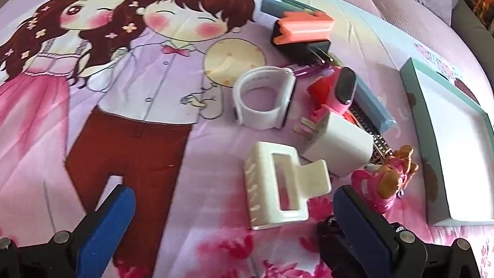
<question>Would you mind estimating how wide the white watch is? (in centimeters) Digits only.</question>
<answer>4.4</answer>
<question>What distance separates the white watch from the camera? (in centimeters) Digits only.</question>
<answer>17.0</answer>
